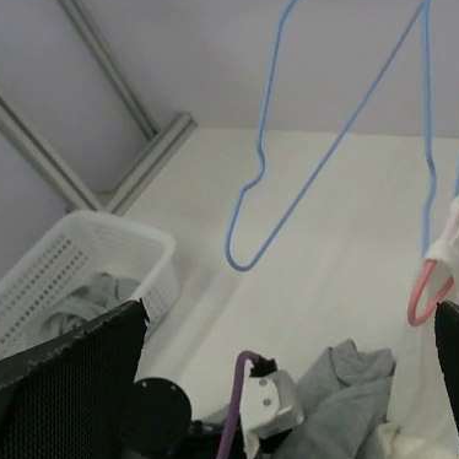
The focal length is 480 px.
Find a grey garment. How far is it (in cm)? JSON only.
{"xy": [106, 290], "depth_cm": 71.1}
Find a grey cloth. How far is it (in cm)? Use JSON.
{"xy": [331, 455], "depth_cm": 44.1}
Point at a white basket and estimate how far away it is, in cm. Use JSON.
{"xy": [90, 243], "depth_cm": 81.6}
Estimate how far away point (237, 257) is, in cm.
76.9
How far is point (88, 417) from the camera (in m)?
0.111
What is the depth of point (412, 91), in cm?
76.6
